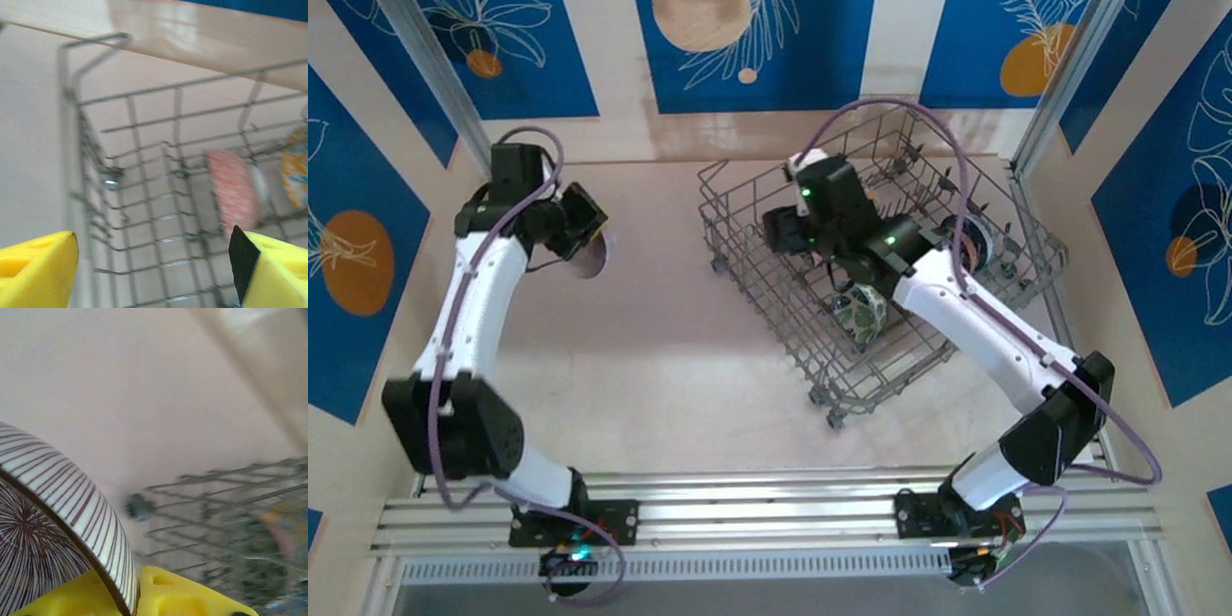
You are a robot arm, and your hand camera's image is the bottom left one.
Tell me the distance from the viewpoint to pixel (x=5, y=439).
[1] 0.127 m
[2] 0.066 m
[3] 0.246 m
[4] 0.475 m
[2] 0.066 m
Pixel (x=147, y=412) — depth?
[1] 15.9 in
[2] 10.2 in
[1] 15.9 in
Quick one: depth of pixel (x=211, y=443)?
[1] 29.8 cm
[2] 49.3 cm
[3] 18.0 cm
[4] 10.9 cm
[2] 49.3 cm
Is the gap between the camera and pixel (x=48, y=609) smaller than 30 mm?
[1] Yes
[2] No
[2] No
